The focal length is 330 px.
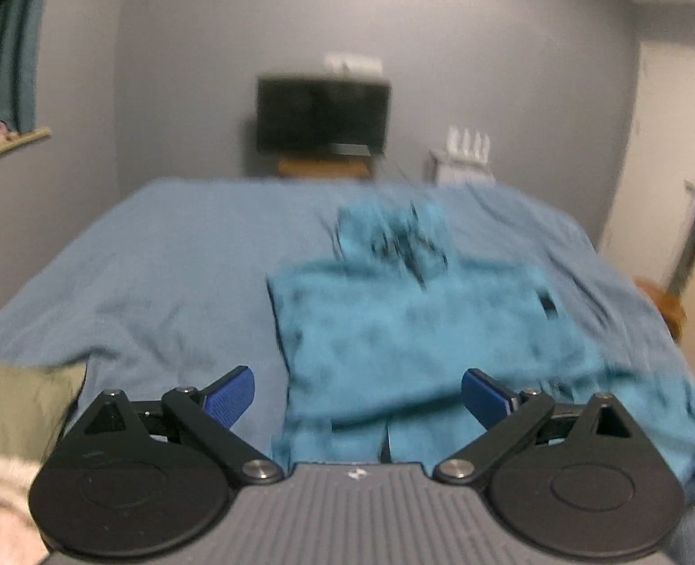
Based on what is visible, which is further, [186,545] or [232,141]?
[232,141]

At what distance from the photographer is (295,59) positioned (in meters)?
1.787

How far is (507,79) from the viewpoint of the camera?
1.864 meters

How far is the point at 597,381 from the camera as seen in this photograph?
0.454m

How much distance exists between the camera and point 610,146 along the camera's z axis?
81.43 inches

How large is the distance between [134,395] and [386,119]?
1.996m

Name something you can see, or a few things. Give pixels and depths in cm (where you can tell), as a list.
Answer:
- pillow [31, 405]
- router [468, 142]: 207.1 cm
- low stand [324, 167]: 198.0 cm
- garment [407, 324]: 58.8 cm
- bed [170, 270]: 65.6 cm
- television [322, 113]: 184.4 cm

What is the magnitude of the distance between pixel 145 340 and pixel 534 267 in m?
0.891

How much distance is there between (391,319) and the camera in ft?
1.934

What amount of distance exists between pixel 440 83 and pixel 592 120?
142.0 centimetres

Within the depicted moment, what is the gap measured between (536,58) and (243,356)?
8.926ft

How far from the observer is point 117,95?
171.8cm

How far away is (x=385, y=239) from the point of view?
766 mm

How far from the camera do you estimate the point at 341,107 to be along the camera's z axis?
1838 mm

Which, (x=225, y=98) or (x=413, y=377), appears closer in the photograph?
(x=413, y=377)

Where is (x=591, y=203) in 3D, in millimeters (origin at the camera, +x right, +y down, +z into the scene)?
(2152, -720, 2311)

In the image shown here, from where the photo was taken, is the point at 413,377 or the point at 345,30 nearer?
the point at 413,377

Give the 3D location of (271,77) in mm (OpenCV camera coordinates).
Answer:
(-464, -1242, 1702)
